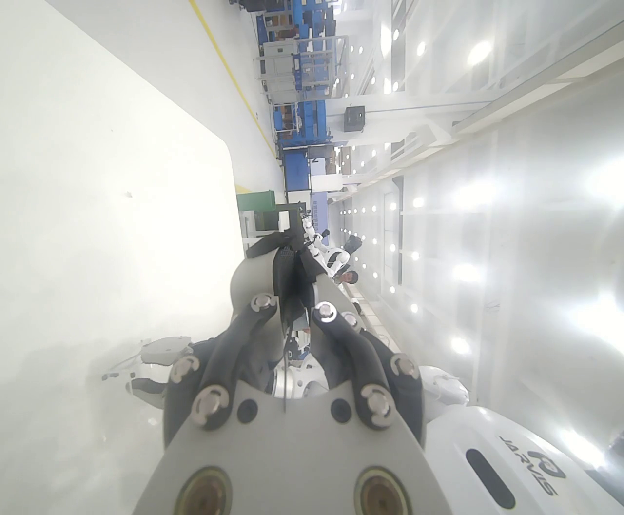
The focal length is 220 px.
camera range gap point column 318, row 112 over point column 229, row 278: 413.6cm
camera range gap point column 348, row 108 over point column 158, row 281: 406.8cm
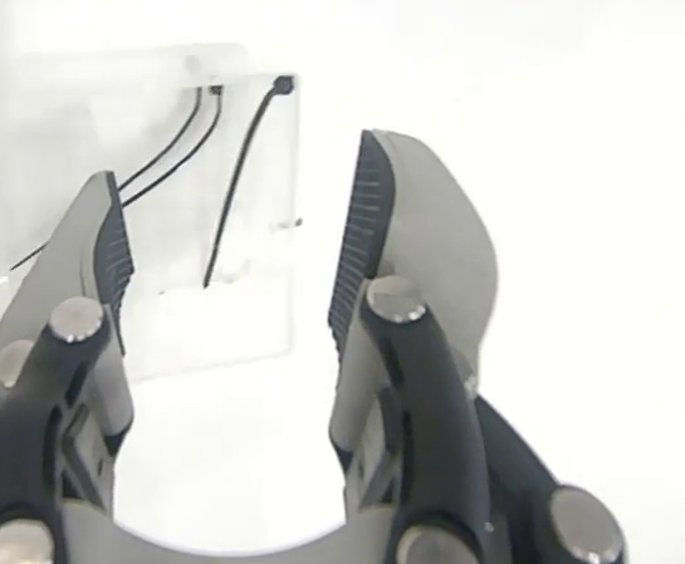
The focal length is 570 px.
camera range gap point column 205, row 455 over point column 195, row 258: 5.2cm
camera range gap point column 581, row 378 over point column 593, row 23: 10.8cm
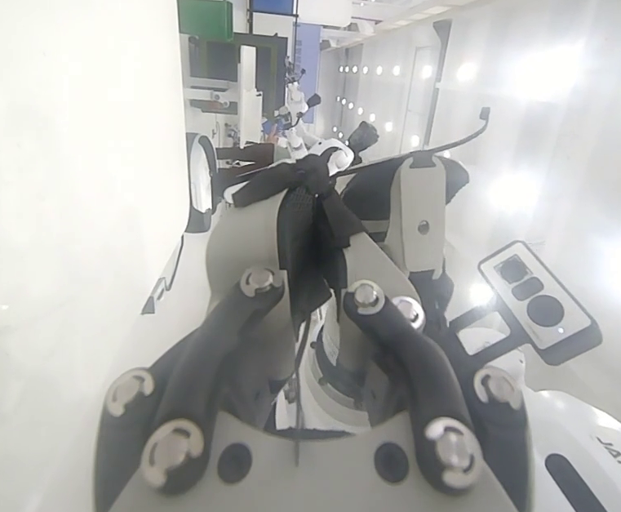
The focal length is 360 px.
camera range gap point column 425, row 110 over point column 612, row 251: 213.0cm
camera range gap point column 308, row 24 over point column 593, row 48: 214.0cm
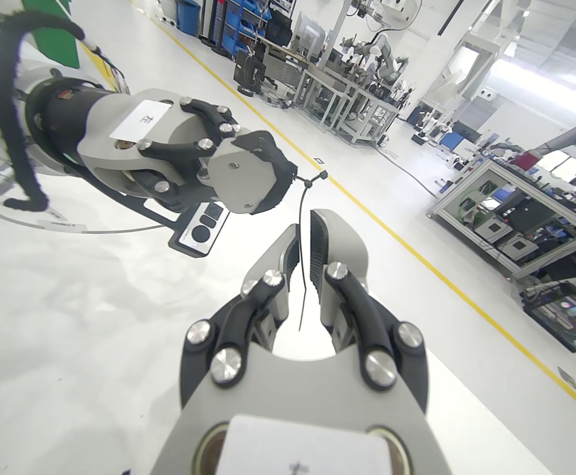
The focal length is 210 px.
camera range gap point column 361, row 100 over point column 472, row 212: 91.6cm
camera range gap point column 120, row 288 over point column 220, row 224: 3.9cm
